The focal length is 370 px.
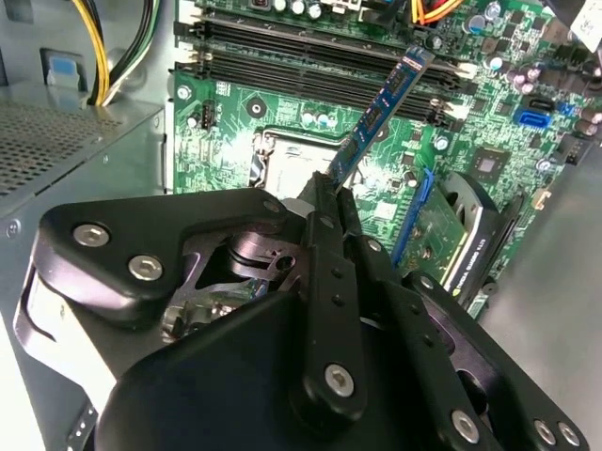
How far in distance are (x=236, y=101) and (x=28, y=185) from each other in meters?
0.12

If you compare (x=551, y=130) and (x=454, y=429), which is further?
(x=551, y=130)

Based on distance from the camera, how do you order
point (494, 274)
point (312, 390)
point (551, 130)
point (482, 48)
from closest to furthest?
point (312, 390) → point (482, 48) → point (551, 130) → point (494, 274)

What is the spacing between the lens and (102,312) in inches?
2.73

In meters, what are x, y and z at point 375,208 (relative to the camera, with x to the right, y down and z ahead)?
(0.051, -0.010, 0.253)

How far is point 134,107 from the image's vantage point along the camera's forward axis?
0.735 feet

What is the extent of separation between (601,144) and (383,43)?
134 mm

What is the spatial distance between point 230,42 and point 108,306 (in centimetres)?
17.3

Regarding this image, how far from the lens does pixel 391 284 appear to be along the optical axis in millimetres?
105

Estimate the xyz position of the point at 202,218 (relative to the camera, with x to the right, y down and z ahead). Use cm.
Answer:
(-2.5, -0.1, 9.4)

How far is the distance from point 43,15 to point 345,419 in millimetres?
264

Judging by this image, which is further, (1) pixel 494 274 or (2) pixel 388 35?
(1) pixel 494 274

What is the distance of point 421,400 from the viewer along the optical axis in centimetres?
7.1

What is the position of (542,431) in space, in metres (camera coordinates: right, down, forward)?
(0.052, 0.045, 0.079)

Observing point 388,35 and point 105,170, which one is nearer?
point 105,170

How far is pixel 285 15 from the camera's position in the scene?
0.629ft

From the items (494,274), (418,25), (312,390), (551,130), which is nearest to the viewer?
(312,390)

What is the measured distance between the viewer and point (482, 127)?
0.22m

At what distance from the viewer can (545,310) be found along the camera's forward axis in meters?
0.23

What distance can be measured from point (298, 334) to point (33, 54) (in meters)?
0.25

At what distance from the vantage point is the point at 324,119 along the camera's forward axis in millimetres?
222

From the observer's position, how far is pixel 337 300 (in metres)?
0.09

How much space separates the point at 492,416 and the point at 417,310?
0.03m
